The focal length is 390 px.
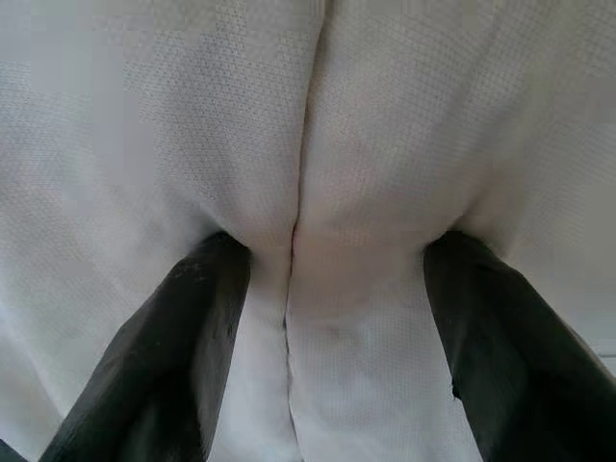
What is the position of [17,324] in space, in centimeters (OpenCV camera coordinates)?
(-8.9, 2.8, 11.8)

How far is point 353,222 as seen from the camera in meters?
0.079

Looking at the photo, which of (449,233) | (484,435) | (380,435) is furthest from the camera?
(380,435)

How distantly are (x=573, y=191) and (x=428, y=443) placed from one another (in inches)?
3.72

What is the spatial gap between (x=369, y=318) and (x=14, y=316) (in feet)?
0.343

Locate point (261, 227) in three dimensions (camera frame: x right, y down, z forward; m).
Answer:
(-0.011, -0.001, 0.081)

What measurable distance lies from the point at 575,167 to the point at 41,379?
17.2 centimetres

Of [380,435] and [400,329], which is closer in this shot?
[400,329]

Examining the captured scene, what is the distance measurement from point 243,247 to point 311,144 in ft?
0.103

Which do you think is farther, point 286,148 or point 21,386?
point 21,386

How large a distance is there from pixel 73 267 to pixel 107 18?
0.070 metres

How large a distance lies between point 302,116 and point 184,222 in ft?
0.120

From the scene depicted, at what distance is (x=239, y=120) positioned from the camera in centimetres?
6.7

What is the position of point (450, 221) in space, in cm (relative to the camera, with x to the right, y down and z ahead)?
(3.0, -0.2, 8.5)

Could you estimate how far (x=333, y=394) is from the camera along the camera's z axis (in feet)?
0.393

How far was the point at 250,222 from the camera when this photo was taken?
8.1cm

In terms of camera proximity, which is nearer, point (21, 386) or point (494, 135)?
point (494, 135)

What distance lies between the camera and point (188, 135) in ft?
0.228

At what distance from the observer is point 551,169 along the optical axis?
8.1 centimetres

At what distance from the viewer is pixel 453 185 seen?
76 mm

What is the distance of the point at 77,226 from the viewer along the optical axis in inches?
3.88

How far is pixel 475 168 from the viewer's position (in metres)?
0.075

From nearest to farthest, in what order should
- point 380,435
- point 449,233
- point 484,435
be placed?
1. point 484,435
2. point 449,233
3. point 380,435
